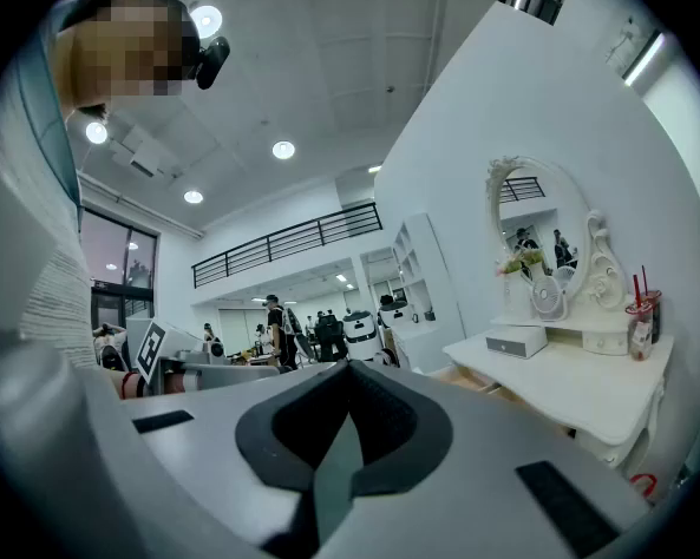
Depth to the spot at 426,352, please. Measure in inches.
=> 62.2 inches.
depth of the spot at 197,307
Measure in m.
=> 4.931 meters.
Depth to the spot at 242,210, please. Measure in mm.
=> 4899 millimeters.
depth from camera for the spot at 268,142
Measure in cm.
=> 361.8 centimeters.
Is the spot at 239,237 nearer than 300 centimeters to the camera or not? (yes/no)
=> No.
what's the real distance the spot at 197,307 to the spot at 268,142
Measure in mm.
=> 5585 millimeters.
